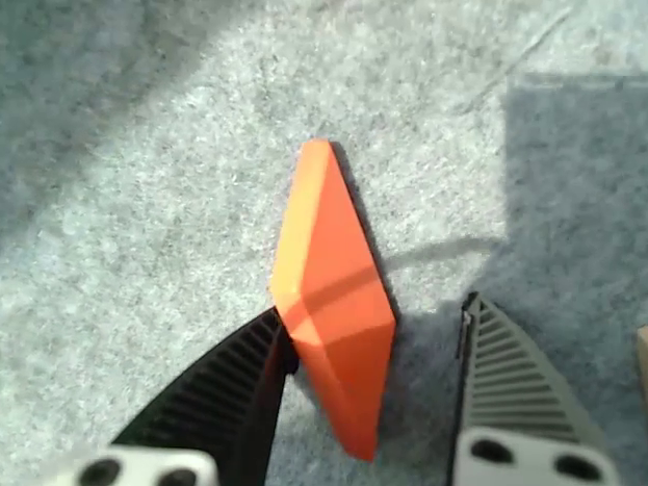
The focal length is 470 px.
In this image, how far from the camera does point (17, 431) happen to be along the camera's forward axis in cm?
14.6

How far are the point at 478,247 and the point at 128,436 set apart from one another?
3.28 inches

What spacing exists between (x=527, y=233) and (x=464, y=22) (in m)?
0.049

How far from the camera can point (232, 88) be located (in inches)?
4.10

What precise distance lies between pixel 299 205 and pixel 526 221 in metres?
0.053

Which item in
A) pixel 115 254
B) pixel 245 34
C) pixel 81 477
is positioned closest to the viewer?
pixel 81 477

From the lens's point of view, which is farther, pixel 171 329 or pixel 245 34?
pixel 171 329

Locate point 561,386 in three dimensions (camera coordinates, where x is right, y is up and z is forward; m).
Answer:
(0.044, -0.027, 0.089)

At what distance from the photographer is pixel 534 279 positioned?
0.114m

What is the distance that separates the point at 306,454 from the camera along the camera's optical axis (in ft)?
0.455

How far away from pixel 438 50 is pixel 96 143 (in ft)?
0.264

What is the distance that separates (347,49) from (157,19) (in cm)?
4.1

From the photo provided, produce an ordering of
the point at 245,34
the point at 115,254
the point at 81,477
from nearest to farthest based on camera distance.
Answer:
the point at 81,477 < the point at 245,34 < the point at 115,254

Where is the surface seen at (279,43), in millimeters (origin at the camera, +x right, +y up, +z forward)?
(-9, 42, 100)

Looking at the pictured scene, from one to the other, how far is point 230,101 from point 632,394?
12.5 cm

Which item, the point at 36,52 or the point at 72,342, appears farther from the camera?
the point at 72,342

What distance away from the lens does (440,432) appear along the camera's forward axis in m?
0.132

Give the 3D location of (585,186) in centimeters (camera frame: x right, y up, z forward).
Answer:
(5.8, 1.2, 10.5)

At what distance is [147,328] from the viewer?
128mm

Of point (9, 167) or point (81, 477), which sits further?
point (9, 167)

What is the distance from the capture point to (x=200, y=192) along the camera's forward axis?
11.3cm

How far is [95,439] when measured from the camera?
0.472 feet

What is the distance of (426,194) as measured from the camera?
109 millimetres
